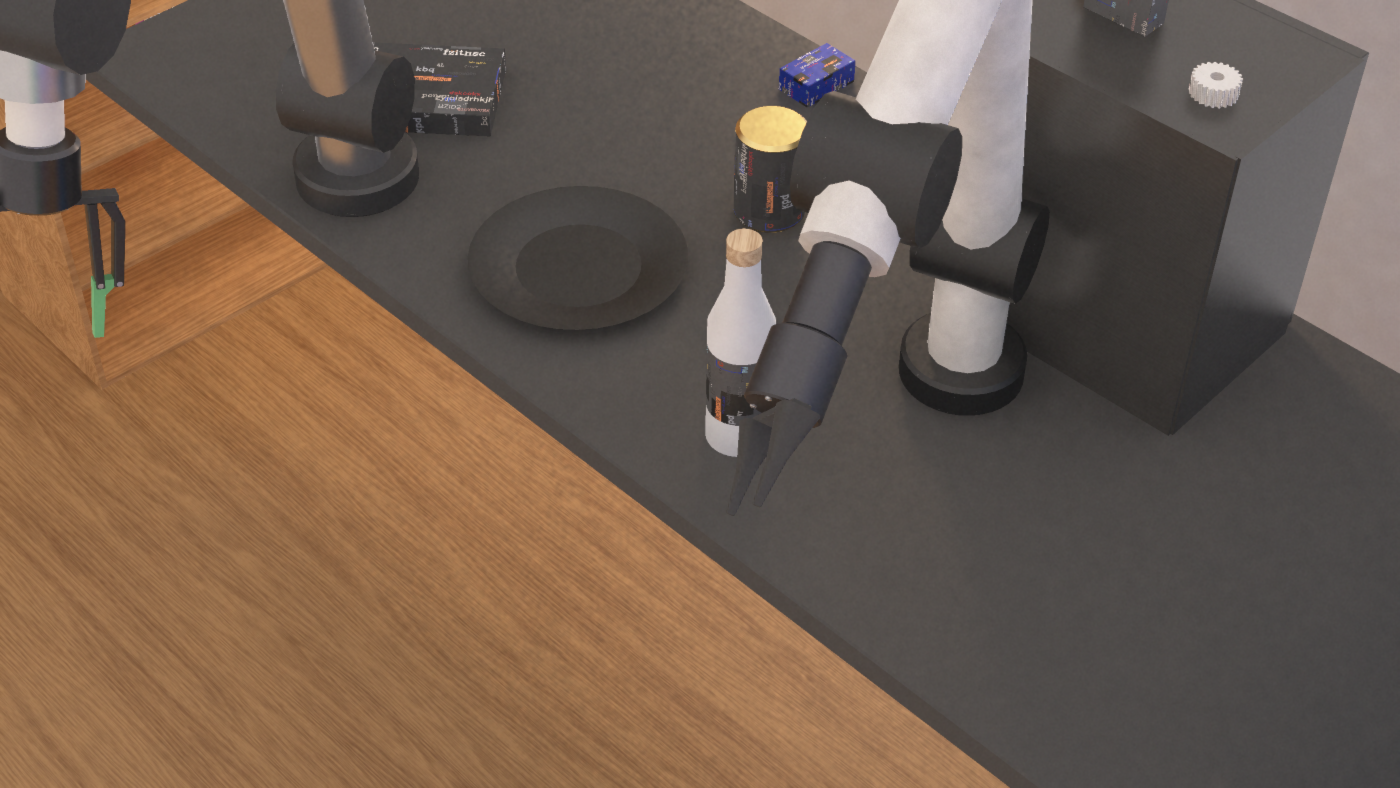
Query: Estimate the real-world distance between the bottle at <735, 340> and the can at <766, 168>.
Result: About 1.0 ft
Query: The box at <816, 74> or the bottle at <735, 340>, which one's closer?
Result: The bottle
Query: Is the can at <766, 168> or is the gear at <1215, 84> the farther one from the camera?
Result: The can
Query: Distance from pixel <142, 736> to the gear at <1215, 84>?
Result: About 5.2 ft
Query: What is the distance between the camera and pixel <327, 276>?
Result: About 10.4 ft
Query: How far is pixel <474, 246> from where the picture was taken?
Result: About 6.6 ft
